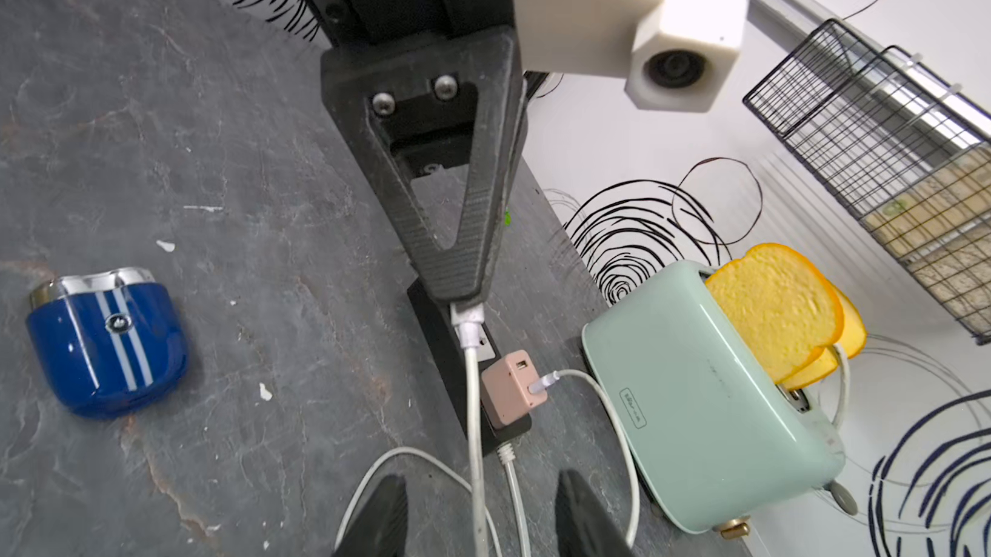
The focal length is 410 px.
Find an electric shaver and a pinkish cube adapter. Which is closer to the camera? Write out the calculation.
Electric shaver: at (108, 338), depth ~ 20.0 cm
Pinkish cube adapter: at (507, 392), depth ~ 30.3 cm
Depths: 20.0 < 30.3
Answer: electric shaver
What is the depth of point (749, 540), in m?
0.52
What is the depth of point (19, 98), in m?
0.27
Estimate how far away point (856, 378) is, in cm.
46.8
